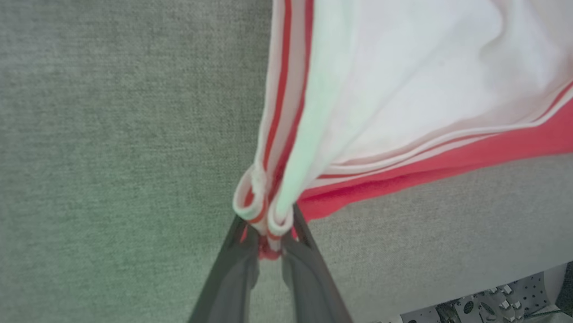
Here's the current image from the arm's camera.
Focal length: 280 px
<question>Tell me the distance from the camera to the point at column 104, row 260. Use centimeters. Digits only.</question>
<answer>11.8</answer>
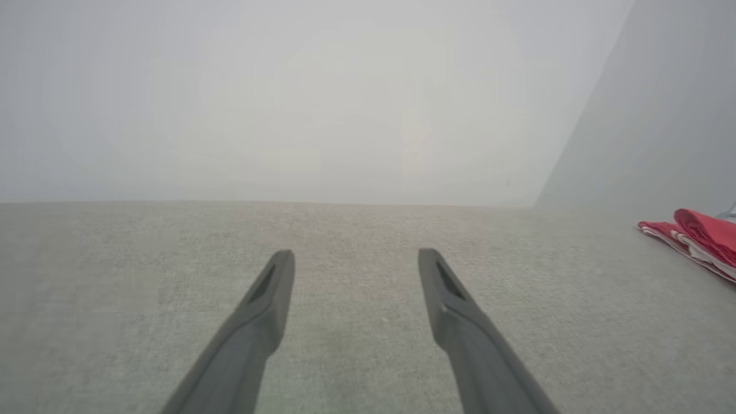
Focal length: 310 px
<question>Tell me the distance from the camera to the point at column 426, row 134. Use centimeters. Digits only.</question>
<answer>54.9</answer>
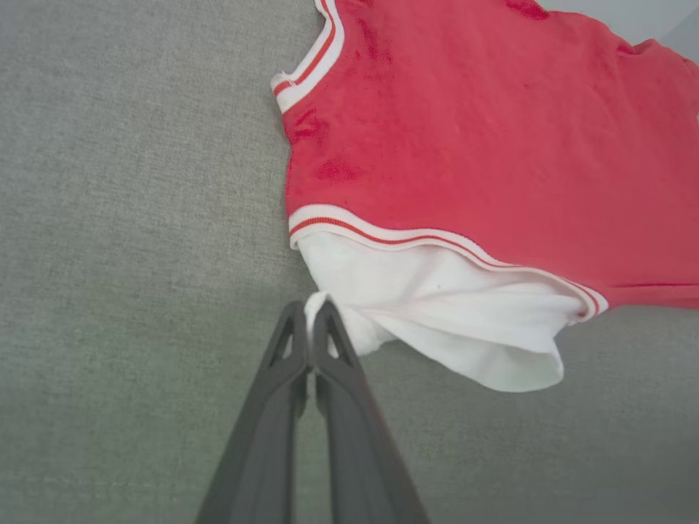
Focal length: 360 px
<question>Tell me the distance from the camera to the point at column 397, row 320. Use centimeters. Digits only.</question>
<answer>15.3</answer>
